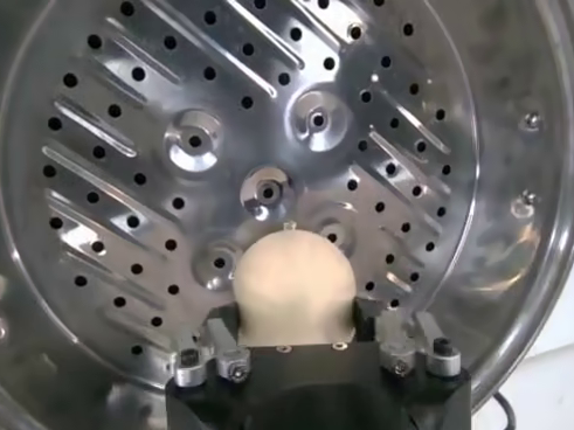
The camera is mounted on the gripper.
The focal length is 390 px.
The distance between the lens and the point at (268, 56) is 211 mm.
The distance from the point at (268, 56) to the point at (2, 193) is 152 mm.
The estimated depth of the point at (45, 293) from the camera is 205 mm.
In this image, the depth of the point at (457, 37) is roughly 223 mm.
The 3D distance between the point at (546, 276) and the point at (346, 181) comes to 117 mm.
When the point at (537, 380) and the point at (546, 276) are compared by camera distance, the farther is the point at (537, 380).
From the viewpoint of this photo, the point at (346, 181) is 236 mm away.
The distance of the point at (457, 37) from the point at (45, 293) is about 270 mm.
